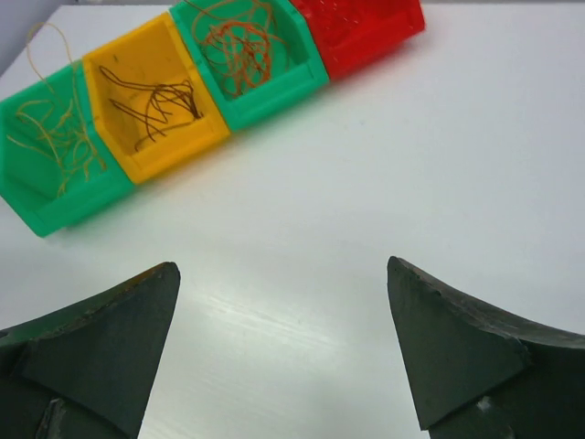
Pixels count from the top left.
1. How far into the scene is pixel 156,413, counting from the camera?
0.302 m
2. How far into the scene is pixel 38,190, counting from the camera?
0.411 m
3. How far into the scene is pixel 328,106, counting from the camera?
0.406 m
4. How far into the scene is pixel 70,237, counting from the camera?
0.414 m
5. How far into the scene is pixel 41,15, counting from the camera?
0.676 m
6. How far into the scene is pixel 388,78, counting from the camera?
0.403 m
